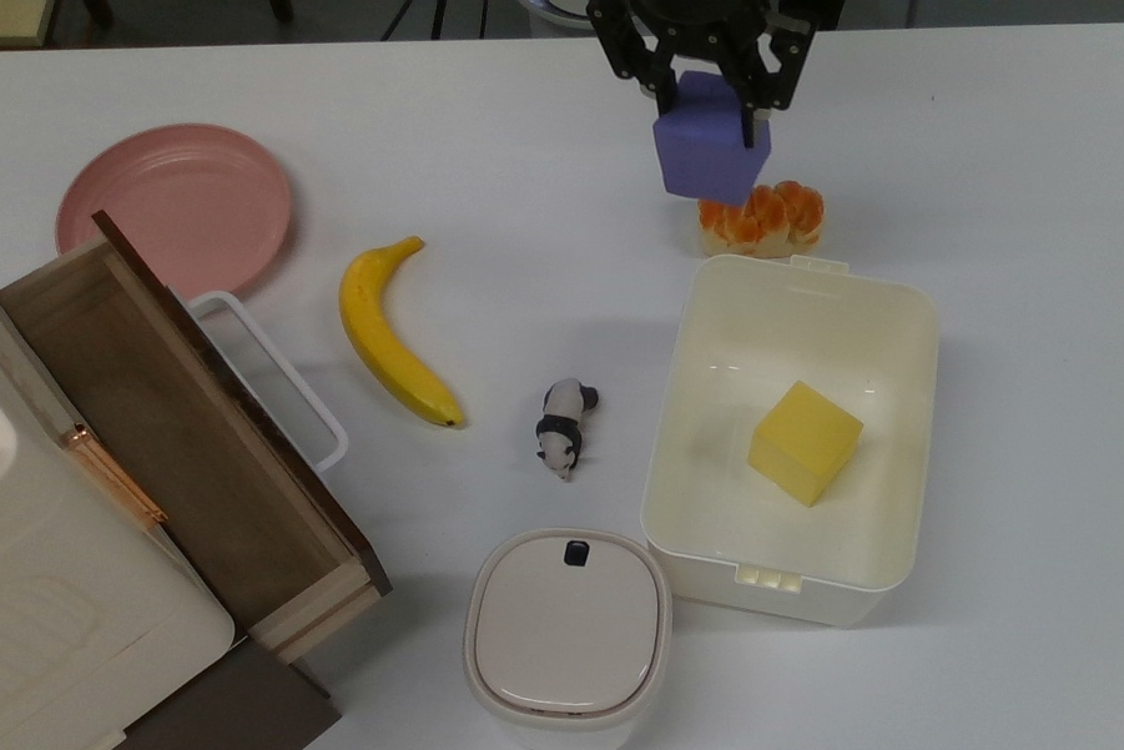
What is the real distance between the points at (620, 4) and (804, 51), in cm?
11.7
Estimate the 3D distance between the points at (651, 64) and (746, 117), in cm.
7.0
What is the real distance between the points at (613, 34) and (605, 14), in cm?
1.6
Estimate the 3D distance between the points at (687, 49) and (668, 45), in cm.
1.5
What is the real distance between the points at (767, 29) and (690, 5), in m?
0.06
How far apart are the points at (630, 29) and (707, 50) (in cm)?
6.7
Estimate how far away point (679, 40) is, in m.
0.67
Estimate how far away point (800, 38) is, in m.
0.64
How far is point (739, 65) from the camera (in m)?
0.67
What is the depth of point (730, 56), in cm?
66.3
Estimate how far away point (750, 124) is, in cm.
71.9
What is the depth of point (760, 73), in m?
0.70
